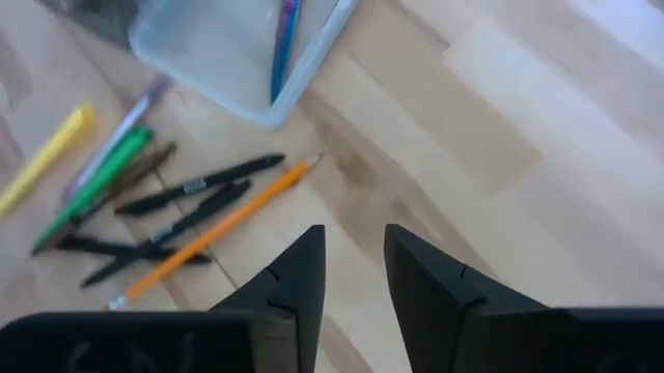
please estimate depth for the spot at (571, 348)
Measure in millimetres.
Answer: 37 mm
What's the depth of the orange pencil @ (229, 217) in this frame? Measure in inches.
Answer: 9.9 in
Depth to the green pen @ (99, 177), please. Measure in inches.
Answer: 10.7 in
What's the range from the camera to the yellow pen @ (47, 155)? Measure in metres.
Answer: 0.283 m
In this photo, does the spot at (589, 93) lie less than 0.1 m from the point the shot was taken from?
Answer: no
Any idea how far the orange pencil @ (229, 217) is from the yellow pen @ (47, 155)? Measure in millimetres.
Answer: 174 mm
